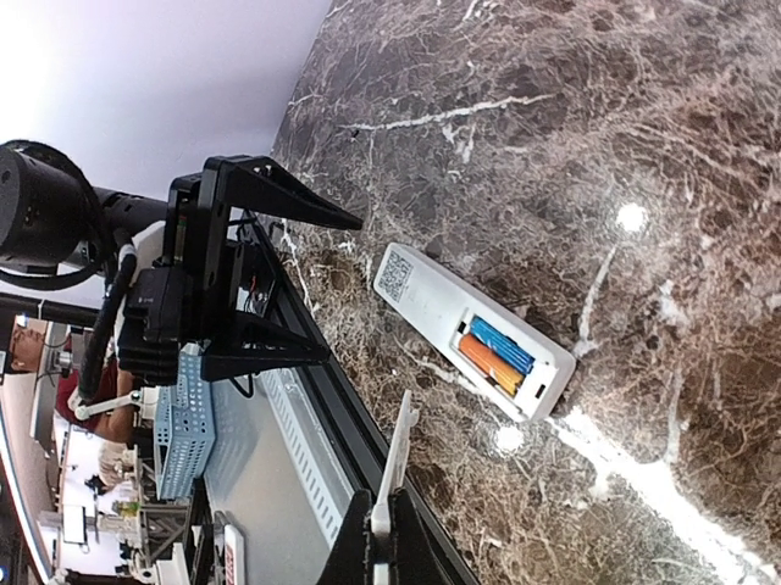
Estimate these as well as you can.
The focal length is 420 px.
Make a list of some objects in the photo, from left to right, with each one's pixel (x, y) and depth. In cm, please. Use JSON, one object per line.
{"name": "orange battery", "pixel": [486, 360], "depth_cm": 19.2}
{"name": "blue battery", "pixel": [504, 347], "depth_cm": 18.5}
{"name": "white remote control", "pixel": [522, 371], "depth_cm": 17.4}

